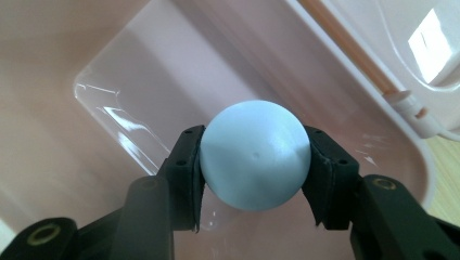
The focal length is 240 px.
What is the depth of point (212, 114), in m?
0.221
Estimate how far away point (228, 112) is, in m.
0.088
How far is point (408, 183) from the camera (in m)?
0.106
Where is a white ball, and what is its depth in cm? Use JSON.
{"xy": [254, 146], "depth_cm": 8.3}
